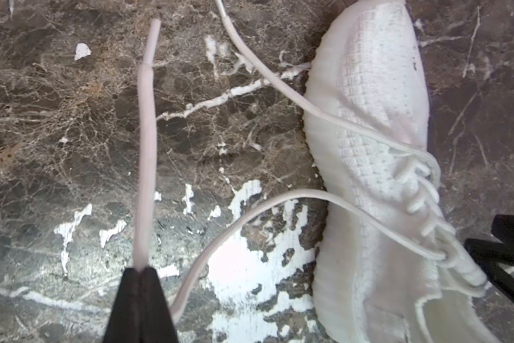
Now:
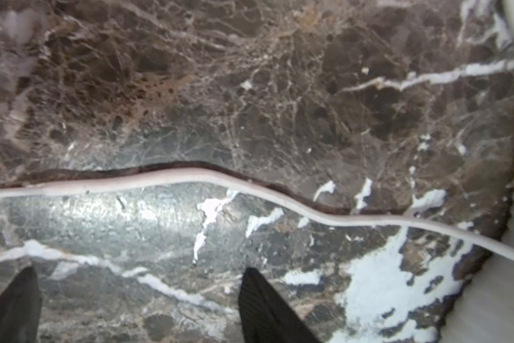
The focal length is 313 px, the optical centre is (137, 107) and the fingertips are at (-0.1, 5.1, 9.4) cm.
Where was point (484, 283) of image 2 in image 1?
[324, 247]
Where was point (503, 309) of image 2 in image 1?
[334, 264]
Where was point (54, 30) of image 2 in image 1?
out of view
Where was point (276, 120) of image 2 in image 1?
[94, 158]
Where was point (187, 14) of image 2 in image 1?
[6, 106]
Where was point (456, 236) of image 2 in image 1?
[287, 213]
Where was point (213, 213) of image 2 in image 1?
[68, 234]
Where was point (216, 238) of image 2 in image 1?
[77, 252]
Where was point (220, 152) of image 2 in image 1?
[59, 189]
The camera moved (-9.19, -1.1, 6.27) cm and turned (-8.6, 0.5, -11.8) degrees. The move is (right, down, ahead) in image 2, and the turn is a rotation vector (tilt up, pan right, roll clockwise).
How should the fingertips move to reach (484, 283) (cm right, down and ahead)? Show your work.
Match in image 1: (324, 247)
Lens distortion: small
Corrected for the turn = (324, 247) rotated by (8.6, -0.5, 11.8) degrees = (283, 226)
Parallax in x = 283 - 484 = -201 px
Pixels from centre = 283 - 137 = 146 px
Depth = (focal length × move right - pixels from centre × move ahead) / parallax = (313 × (-9.19) - 146 × 6.27) / (-201) = (-2876.47 - 915.42) / (-201) = -3791.89 / (-201) = 18.9 cm
Right of the camera ≈ 21.1 cm
Down from the camera ≈ 10.0 cm
Offset = (right, down, depth) - fingertips = (21.1, 10.0, 18.9) - (-0.1, 5.1, 9.4) = (21.2, 4.9, 9.5) cm
Between the fingers? no
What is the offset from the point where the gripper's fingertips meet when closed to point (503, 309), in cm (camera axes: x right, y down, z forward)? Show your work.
Match in image 1: (334, 264)
Lens distortion: small
Corrected for the turn = (334, 264) rotated by (8.6, -0.5, 11.8) degrees = (288, 242)
Parallax in x = 288 - 503 = -215 px
Pixels from centre = 288 - 137 = 151 px
Depth = (focal length × move right - pixels from centre × move ahead) / parallax = (313 × (-9.19) - 151 × 6.27) / (-215) = (-2876.47 - 946.77) / (-215) = -3823.24 / (-215) = 17.8 cm
Right of the camera ≈ 20.9 cm
Down from the camera ≈ 10.8 cm
Offset = (right, down, depth) - fingertips = (20.9, 10.8, 17.8) - (-0.1, 5.1, 9.4) = (21.0, 5.7, 8.4) cm
Between the fingers? no
